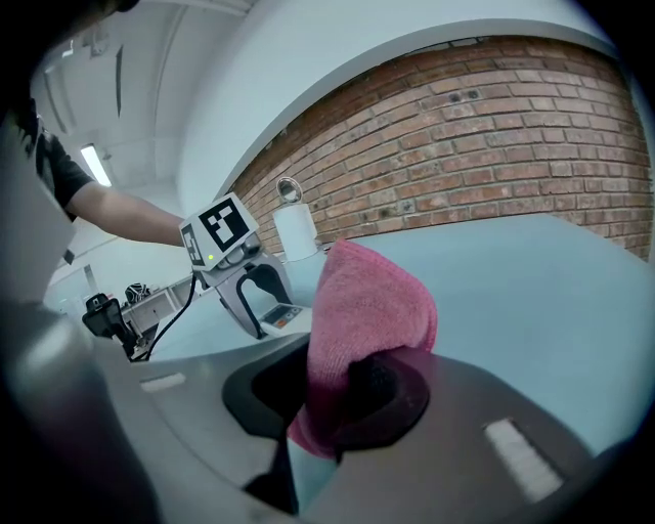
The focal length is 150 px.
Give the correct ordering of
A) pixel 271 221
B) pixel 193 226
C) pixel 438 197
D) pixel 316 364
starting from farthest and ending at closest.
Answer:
pixel 271 221 > pixel 438 197 > pixel 193 226 > pixel 316 364

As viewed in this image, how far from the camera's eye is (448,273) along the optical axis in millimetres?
206

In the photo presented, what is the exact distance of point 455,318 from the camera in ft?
0.419

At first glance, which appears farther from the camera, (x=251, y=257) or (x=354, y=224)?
(x=354, y=224)

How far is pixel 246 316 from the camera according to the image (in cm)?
18.9

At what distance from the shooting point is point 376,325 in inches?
2.94

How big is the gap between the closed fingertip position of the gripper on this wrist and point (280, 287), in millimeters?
164

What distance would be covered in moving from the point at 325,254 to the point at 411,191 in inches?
15.51

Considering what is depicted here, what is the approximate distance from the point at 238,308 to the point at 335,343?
16.9 cm

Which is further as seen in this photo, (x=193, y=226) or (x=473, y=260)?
(x=473, y=260)

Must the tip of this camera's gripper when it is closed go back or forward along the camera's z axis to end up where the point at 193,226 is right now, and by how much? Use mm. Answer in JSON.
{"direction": "forward", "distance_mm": 28}

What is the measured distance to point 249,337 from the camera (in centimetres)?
20.9

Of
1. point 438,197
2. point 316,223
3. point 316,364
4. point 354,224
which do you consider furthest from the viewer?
point 316,223

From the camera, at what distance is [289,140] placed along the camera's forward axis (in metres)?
0.702

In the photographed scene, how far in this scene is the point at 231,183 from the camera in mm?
1083

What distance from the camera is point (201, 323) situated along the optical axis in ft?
0.984

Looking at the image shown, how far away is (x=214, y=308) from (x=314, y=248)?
0.424 m

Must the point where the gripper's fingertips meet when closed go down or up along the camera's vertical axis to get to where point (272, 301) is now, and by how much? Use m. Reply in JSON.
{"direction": "down", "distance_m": 0.039}

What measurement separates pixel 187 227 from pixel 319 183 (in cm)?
66.3

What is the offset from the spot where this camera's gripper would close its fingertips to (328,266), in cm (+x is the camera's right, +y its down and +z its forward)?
(0.6, -4.7, 0.3)

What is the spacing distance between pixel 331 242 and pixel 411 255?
50.9 cm

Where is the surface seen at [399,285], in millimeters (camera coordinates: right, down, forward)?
(44, 17, 92)

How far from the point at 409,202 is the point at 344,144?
1.188ft

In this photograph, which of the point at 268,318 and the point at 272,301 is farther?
the point at 272,301

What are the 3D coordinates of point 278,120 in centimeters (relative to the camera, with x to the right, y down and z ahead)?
(-24.0, -65.0, 56.6)

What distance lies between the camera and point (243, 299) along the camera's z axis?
0.191 metres

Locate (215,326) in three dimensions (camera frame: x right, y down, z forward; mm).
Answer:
(-242, 145, 267)
